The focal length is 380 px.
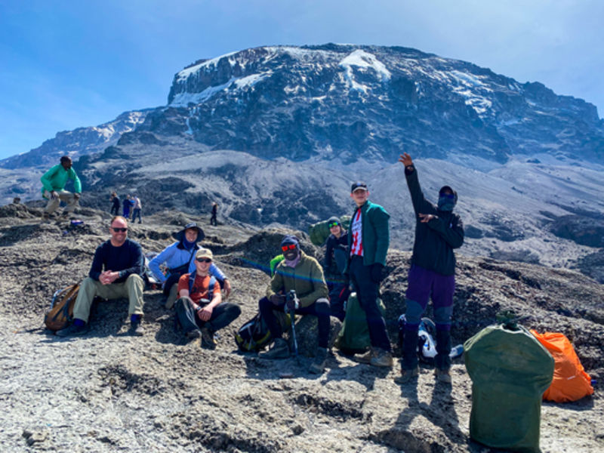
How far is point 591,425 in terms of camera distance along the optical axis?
2.82 m

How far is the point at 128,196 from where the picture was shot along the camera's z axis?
745 inches

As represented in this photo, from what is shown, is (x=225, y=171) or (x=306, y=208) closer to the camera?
(x=306, y=208)

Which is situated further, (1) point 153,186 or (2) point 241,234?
(1) point 153,186

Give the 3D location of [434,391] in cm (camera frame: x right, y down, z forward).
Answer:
(112, 140, 321)

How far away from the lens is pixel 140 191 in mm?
45031

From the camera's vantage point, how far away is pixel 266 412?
8.52ft

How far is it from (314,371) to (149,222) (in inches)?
771

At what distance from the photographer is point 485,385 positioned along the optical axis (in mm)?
2396

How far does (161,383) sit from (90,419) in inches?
21.6

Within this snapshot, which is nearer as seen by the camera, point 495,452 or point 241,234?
point 495,452

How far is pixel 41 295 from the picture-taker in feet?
16.8

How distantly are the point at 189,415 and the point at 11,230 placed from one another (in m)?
8.56

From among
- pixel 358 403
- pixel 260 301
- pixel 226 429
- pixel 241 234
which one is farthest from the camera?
pixel 241 234

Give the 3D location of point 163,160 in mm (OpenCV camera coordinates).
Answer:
(-27285, -13010, 74438)

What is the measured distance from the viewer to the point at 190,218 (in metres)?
24.2

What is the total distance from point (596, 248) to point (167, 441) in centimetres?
4387

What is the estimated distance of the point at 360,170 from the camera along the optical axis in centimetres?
7931

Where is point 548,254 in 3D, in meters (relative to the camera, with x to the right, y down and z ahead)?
(22.50, 2.58, 34.50)

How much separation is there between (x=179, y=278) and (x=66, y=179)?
5597 millimetres

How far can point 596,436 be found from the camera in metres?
2.66

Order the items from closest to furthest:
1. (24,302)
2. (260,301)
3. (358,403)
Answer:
(358,403)
(260,301)
(24,302)

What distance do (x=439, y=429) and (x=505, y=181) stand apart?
73217mm
